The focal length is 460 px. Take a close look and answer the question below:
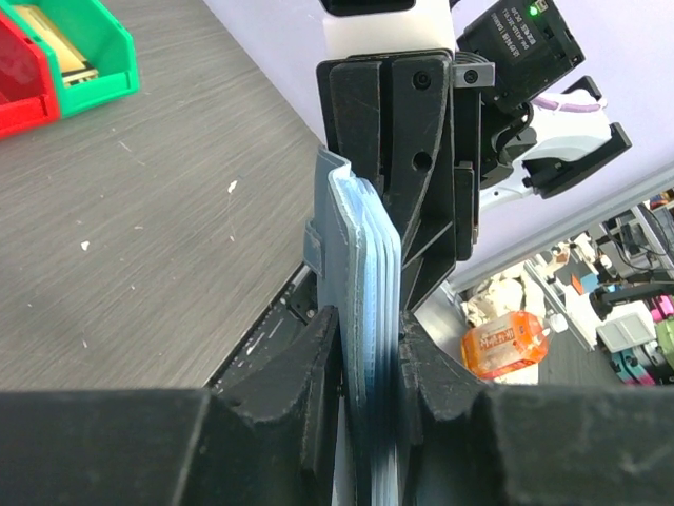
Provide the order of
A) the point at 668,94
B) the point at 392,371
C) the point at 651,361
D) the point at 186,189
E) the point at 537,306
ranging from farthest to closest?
the point at 651,361
the point at 537,306
the point at 668,94
the point at 186,189
the point at 392,371

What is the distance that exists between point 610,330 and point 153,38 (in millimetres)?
4753

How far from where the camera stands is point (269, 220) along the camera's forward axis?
695mm

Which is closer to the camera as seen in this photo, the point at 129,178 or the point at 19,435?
the point at 19,435

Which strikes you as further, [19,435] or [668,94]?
[668,94]

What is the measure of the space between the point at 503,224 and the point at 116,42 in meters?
0.702

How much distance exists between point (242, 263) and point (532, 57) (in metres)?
0.464

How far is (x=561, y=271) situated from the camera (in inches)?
54.80

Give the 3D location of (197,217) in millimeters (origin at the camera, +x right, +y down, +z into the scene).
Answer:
(-179, -46, 604)

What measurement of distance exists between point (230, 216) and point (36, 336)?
0.932 feet

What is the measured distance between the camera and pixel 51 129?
1.716 ft

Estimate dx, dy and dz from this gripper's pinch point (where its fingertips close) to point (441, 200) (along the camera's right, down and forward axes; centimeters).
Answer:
(4.0, -4.3, 6.0)

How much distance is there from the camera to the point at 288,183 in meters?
0.769

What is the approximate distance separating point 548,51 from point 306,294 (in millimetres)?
494

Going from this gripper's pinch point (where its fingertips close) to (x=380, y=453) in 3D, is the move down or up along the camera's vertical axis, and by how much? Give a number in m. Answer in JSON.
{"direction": "down", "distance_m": 0.031}

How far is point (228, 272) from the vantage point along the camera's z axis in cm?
59.9

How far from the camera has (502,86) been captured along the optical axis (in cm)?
25.1

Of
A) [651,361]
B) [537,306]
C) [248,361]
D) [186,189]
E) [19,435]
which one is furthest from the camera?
[651,361]

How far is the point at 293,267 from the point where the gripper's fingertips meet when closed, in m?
0.542

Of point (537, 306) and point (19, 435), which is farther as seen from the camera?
point (537, 306)

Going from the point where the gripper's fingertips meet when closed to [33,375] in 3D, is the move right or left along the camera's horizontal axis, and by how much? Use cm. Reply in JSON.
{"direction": "left", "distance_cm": 26.7}

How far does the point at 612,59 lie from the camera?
671 mm

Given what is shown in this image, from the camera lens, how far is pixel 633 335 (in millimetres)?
4177

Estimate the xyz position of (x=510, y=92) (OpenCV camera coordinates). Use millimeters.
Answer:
(99, -92, 253)

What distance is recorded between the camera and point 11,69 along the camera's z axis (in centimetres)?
47.9

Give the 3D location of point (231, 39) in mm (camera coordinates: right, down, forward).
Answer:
(-193, -392, 851)

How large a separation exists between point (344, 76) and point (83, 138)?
466 mm
